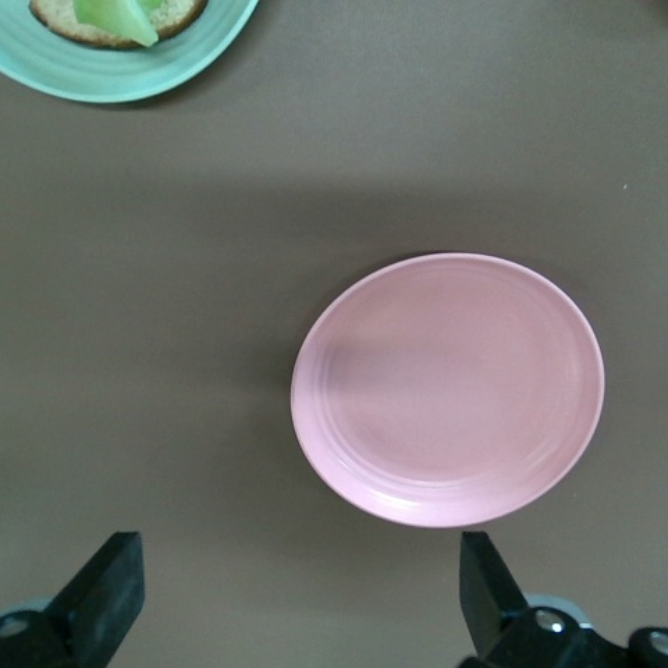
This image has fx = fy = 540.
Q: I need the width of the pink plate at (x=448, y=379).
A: My estimate is 196 mm.
